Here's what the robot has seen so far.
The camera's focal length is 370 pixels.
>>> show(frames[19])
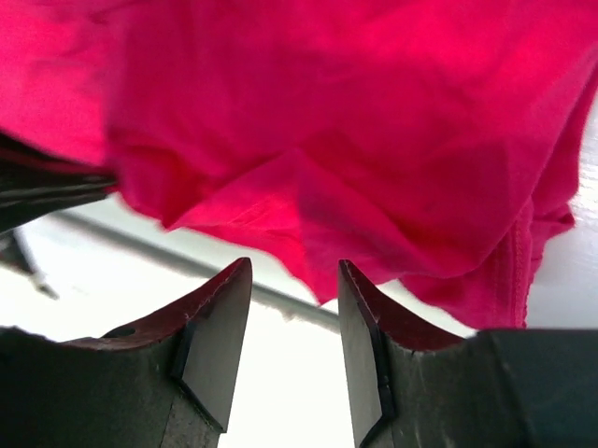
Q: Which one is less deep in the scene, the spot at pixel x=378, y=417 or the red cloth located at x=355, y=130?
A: the spot at pixel x=378, y=417
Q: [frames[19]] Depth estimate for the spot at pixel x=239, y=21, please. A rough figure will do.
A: 15 cm
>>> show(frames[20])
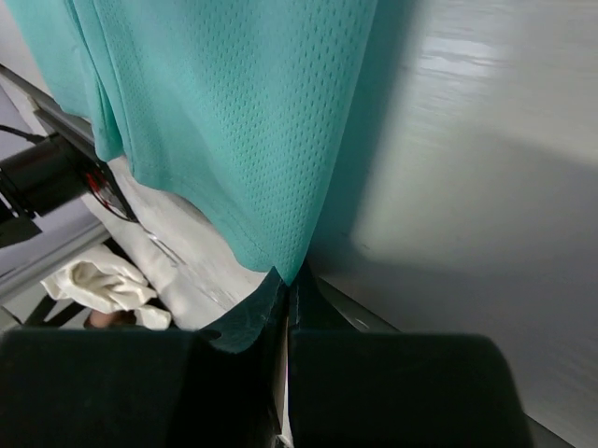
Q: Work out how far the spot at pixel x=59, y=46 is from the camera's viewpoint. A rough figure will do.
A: 20 cm
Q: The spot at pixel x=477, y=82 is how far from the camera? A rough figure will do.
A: 6 cm
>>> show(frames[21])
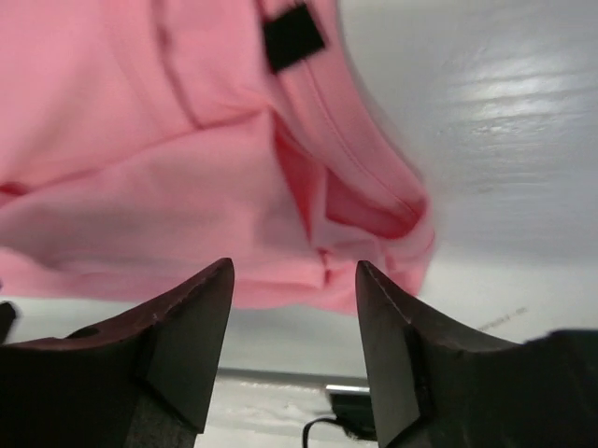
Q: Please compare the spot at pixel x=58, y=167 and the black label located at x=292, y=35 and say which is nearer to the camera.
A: the black label located at x=292, y=35
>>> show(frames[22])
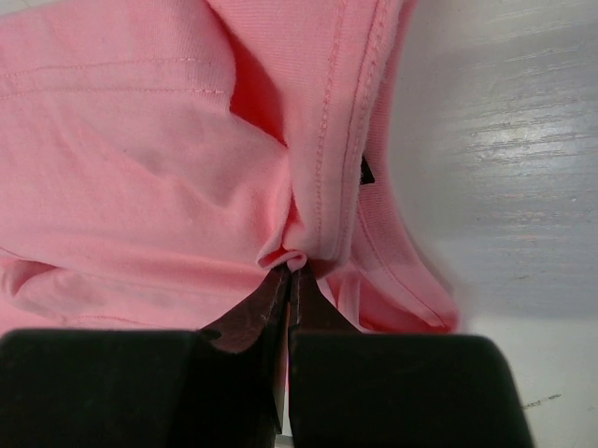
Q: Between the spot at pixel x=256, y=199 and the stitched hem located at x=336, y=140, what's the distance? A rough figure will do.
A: 4 cm
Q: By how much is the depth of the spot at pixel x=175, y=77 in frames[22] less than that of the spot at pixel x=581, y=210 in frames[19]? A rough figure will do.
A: 3 cm
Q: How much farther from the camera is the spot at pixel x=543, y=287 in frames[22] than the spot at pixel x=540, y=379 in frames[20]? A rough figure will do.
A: 5 cm
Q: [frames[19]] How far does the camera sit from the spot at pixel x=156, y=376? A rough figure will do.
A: 6 cm
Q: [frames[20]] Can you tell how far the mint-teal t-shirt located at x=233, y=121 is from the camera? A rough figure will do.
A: 12 cm
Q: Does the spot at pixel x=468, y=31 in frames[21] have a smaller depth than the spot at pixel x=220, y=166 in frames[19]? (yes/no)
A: yes
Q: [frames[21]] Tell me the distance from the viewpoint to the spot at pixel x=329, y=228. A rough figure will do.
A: 16 cm
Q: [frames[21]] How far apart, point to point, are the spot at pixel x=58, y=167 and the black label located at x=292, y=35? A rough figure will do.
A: 14 cm
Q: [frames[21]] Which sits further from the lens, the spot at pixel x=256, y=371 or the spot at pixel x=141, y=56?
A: the spot at pixel x=256, y=371
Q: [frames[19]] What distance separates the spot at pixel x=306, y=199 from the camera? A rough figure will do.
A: 17 cm
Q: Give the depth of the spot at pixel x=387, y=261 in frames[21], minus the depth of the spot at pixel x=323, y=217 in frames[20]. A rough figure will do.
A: 5 cm
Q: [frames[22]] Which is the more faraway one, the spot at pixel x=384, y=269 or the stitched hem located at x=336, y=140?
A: the spot at pixel x=384, y=269
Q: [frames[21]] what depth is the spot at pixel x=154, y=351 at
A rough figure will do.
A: 8 cm
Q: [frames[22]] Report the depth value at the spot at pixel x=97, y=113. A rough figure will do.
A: 13 cm
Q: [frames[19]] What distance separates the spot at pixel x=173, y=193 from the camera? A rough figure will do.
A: 19 cm
